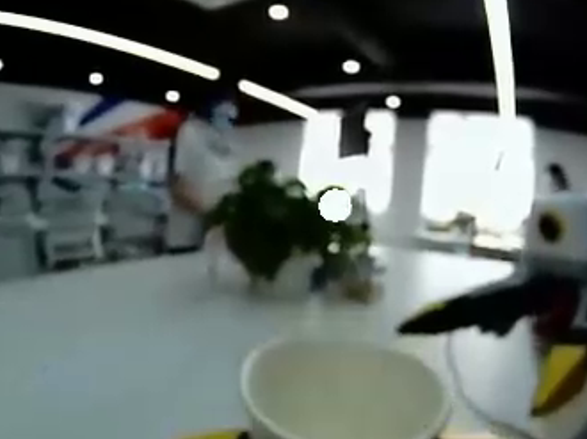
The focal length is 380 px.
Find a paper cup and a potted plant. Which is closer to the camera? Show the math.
Paper cup: pixel (345, 416), depth ≈ 12.6 cm
Potted plant: pixel (271, 221), depth ≈ 77.9 cm
Comparison: 12.6 < 77.9
Closer to the camera: paper cup
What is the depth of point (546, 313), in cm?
29.1
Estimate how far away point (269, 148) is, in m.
6.30
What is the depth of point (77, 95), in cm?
394.2
